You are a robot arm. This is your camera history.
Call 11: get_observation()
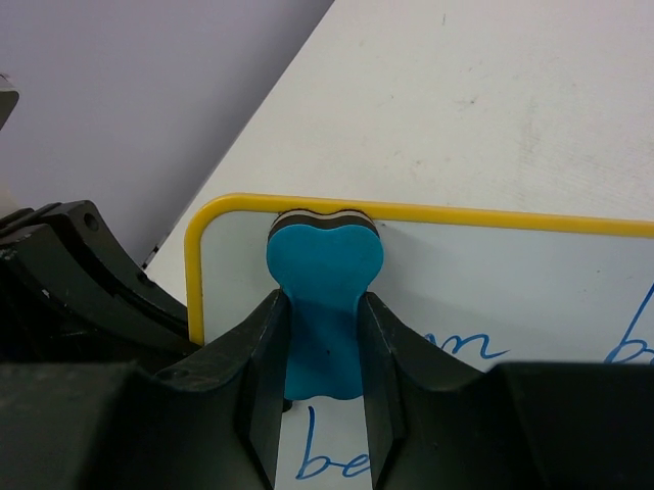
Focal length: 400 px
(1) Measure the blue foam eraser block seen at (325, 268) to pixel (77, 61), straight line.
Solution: 488 mm.
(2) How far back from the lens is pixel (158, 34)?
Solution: 511 mm.
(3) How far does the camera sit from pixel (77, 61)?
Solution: 462 mm.
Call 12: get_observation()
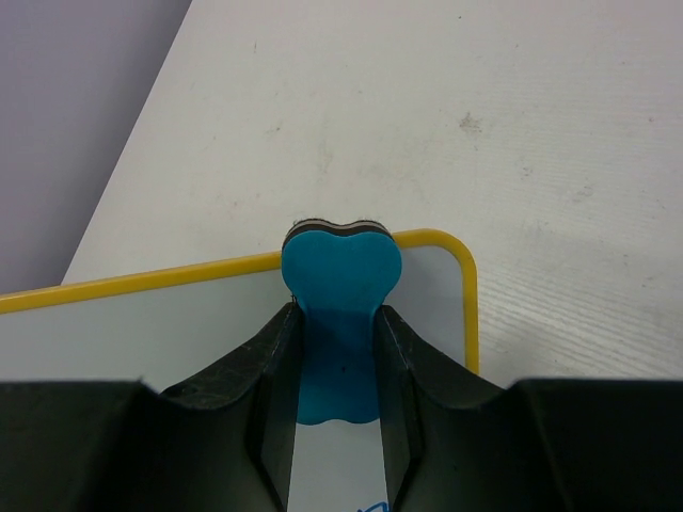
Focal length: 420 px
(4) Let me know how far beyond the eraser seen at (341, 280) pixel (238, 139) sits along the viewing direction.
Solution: 315 mm.
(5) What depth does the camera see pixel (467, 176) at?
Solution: 293 mm.
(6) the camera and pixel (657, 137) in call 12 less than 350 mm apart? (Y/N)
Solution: Y.
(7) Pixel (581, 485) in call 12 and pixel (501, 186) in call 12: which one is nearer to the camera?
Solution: Pixel (581, 485) in call 12.
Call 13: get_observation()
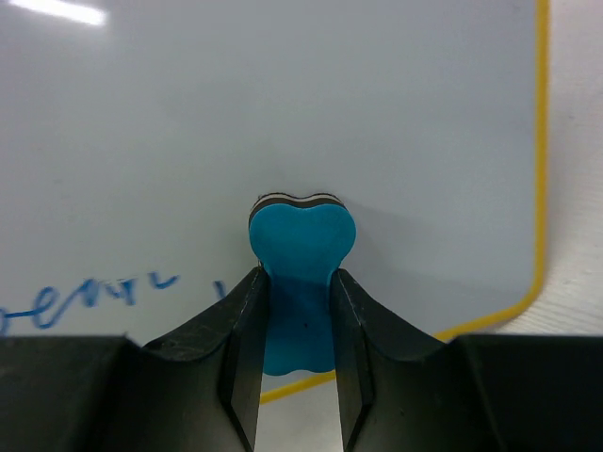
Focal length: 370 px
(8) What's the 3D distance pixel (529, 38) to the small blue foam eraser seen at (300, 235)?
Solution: 199 mm.
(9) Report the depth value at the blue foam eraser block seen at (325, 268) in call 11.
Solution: 136 mm.
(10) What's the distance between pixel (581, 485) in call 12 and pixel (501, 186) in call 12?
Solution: 272 mm.
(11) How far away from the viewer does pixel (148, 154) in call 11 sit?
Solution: 572 mm.
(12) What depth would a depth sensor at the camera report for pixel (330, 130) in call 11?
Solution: 507 mm.
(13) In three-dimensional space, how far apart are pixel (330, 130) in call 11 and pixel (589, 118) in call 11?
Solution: 276 mm.
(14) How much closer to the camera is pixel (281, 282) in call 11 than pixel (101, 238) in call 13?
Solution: 33 mm.
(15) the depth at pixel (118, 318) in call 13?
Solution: 171 mm.
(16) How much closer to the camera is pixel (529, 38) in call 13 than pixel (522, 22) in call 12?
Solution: 86 mm.
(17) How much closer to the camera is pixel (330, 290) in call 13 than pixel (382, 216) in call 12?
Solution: 183 mm.
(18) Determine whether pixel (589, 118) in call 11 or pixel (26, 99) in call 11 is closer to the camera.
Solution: Pixel (589, 118) in call 11.
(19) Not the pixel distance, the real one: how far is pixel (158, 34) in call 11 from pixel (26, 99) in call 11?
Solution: 175 mm.
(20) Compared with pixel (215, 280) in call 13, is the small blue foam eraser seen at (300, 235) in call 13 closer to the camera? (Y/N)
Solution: Y.
